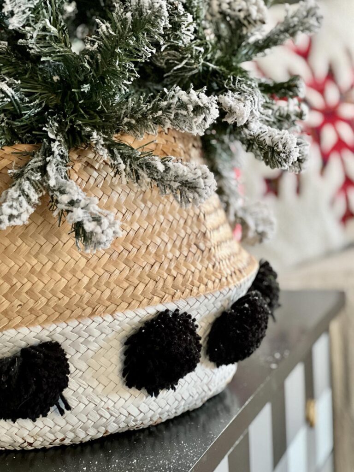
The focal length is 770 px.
Measured point to point, the black pom pom at x=162, y=352 and the evergreen branch at x=77, y=203 are 13.7 cm apart.
The actual length of the black pom pom at x=162, y=352 is close to 7.2 cm.
